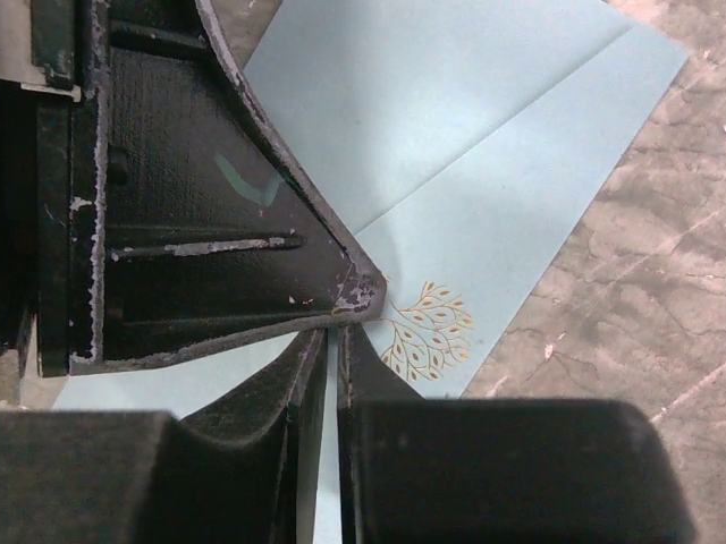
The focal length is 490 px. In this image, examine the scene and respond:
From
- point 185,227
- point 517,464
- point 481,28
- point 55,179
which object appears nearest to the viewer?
point 517,464

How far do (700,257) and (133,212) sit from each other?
15.5cm

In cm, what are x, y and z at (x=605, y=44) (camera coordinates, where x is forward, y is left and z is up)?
(14.4, -7.1, 6.7)

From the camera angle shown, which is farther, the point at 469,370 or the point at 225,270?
the point at 469,370

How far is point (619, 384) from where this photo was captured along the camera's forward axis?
0.152 m

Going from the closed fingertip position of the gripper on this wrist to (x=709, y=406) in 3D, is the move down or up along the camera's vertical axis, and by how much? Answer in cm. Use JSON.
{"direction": "down", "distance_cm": 2.3}

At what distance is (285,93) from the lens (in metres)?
0.151

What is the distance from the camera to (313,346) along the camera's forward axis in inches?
4.60

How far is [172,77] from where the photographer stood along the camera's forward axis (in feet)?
0.305

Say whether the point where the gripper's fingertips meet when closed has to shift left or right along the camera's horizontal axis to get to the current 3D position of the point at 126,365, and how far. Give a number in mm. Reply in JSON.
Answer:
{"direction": "left", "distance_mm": 37}

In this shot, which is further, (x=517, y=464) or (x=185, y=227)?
(x=185, y=227)

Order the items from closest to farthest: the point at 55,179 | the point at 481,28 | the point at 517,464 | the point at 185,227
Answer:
the point at 517,464
the point at 55,179
the point at 185,227
the point at 481,28

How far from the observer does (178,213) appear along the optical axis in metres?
0.103

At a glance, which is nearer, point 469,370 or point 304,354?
point 304,354

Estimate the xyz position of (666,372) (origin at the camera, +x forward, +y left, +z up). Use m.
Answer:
(0.151, -0.092, -0.031)

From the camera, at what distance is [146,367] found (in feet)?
0.320

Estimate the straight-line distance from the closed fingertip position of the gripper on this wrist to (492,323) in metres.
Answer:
0.049

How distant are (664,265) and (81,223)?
15.3 cm

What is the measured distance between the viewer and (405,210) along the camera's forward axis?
15.1 centimetres

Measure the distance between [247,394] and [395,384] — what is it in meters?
0.027

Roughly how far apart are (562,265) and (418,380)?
0.056 meters

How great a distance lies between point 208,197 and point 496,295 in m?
0.090

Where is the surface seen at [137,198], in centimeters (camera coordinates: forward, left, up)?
(9.7, 4.5, 1.5)

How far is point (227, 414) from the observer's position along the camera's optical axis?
0.076m

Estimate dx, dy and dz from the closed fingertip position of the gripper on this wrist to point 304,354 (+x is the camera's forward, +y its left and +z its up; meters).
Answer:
(-0.038, 0.004, -0.001)

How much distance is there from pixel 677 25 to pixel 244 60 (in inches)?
5.07

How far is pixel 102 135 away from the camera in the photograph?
78 mm
